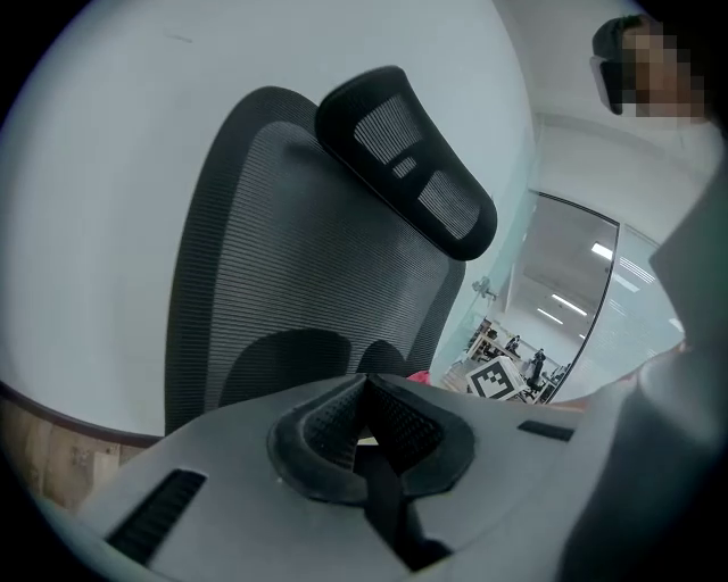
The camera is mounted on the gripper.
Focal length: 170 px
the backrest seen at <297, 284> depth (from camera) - 19 centimeters.
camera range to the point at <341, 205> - 21 centimeters.
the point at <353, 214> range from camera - 22 centimeters.
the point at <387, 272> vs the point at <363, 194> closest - The point at <363, 194>.
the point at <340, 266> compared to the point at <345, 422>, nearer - The point at <345, 422>.
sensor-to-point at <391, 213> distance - 25 centimeters.
